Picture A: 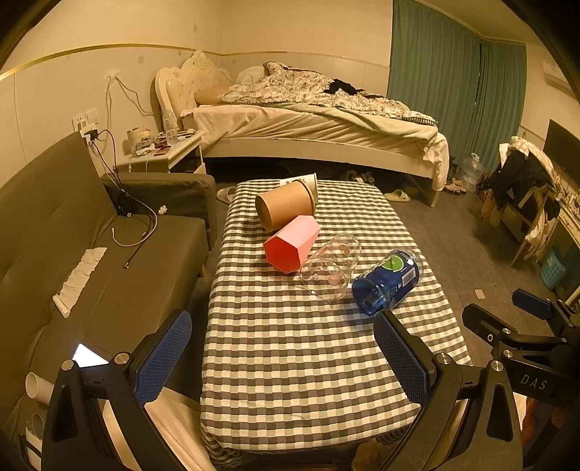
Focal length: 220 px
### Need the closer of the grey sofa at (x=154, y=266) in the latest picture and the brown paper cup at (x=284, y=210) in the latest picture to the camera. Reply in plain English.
Closer: the brown paper cup

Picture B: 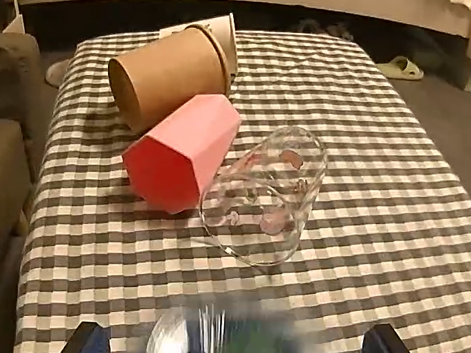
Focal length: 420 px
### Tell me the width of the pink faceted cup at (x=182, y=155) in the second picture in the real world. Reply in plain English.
My estimate is 57 mm.

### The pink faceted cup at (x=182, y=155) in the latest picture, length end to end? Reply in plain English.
Probably 106 mm.

